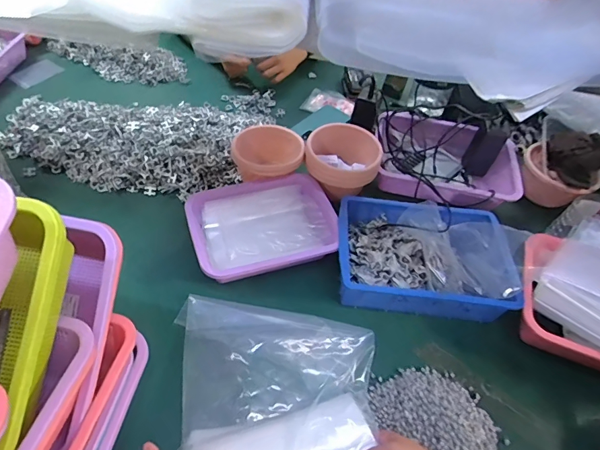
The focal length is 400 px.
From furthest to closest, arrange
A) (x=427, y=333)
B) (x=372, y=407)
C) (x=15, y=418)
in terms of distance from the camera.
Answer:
(x=427, y=333)
(x=372, y=407)
(x=15, y=418)

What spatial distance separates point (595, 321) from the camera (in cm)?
66.3

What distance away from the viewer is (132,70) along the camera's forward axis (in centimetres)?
107.0

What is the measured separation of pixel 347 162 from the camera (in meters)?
0.90

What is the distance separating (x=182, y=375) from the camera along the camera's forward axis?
0.61 meters

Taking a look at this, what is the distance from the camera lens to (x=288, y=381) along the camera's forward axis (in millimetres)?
628

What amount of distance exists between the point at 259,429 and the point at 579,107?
95.9 centimetres

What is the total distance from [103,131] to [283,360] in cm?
62.5

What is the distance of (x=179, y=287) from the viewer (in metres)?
0.71

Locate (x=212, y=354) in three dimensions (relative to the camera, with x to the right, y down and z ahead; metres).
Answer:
(-0.143, 0.209, 0.642)

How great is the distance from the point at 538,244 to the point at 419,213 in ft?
0.70

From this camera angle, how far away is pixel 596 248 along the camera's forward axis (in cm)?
78.6

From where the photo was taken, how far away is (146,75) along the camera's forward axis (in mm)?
1076

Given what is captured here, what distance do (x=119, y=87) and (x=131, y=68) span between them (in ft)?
0.21

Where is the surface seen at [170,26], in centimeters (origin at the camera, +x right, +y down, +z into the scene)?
(-11.3, -17.2, 34.1)

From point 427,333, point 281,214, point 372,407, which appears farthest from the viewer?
point 281,214

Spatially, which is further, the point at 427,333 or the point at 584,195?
the point at 584,195

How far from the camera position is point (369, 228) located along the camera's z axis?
2.634 feet

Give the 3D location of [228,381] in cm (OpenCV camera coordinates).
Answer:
(-11.2, 24.4, 62.1)

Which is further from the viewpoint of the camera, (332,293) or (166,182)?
(166,182)

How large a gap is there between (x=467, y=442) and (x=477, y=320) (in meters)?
0.21

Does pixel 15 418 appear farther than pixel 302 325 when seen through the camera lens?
No

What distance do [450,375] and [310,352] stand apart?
9.11 inches
